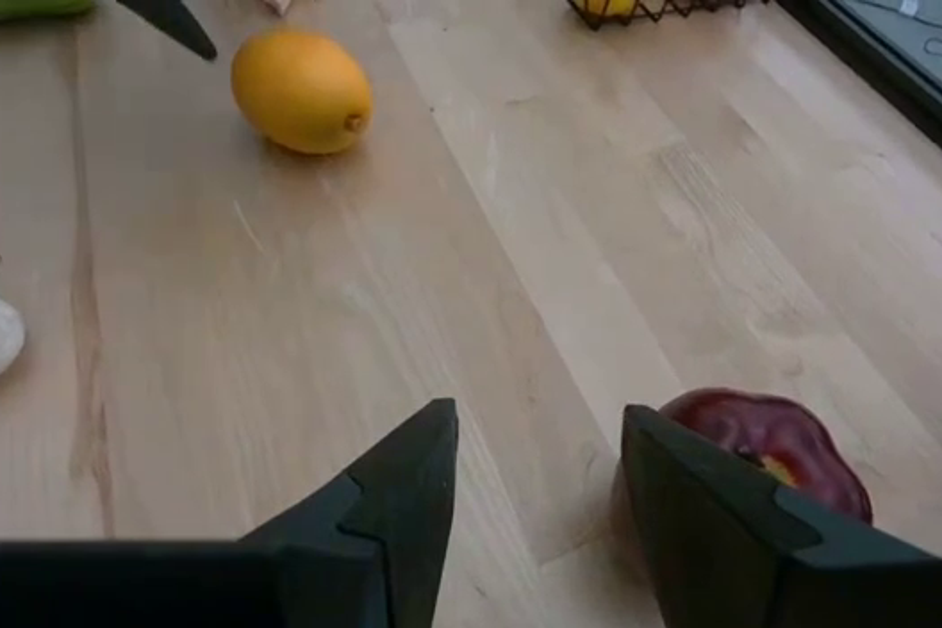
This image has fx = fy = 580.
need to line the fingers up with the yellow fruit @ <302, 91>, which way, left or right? left
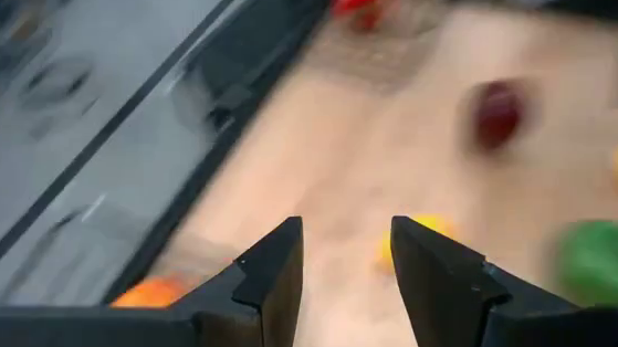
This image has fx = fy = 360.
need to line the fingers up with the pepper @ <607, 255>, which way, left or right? right
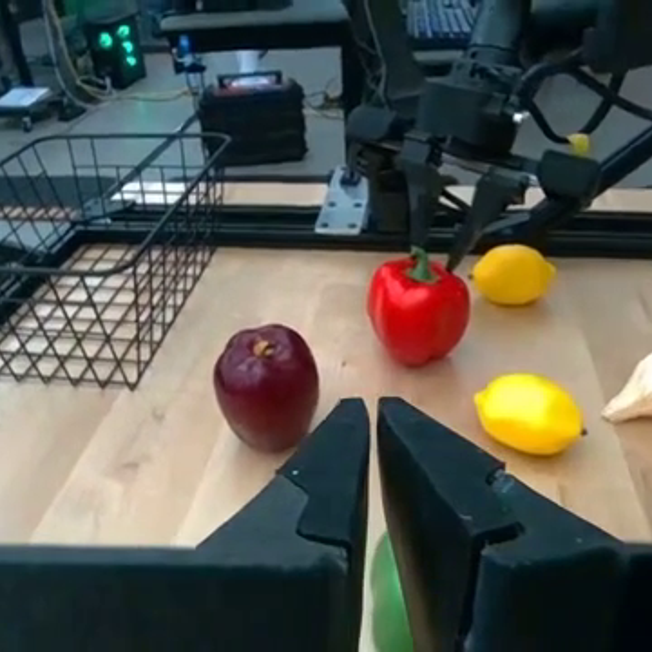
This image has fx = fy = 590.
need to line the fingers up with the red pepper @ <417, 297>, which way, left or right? right
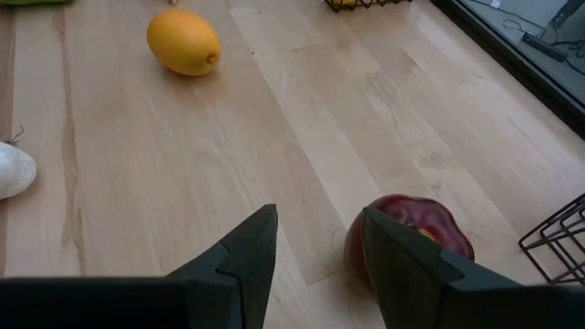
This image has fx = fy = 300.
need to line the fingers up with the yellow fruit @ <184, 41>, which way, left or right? left
